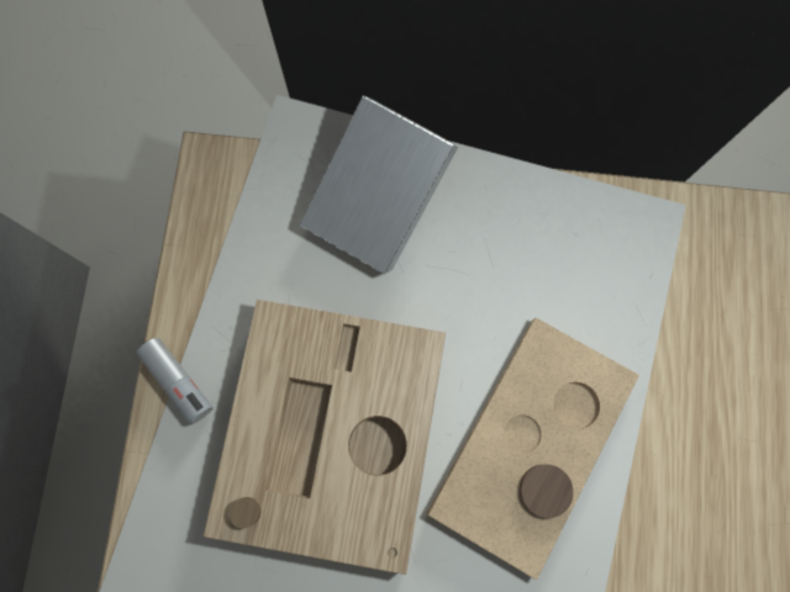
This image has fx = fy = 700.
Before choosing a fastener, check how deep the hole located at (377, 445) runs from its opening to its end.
0.03 m
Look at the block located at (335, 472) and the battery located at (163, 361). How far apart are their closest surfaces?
0.02 m
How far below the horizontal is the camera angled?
78 degrees
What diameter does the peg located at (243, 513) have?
0.02 m
